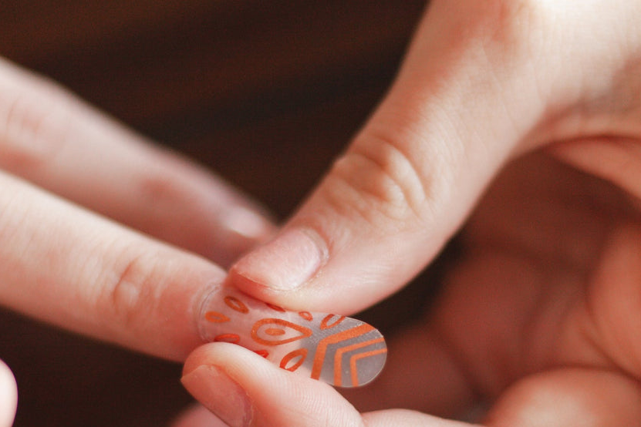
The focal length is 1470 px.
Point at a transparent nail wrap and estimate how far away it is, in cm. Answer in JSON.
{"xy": [296, 337], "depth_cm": 19.1}
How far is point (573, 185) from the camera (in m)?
0.227
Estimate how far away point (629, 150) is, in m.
0.202
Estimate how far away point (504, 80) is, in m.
0.191
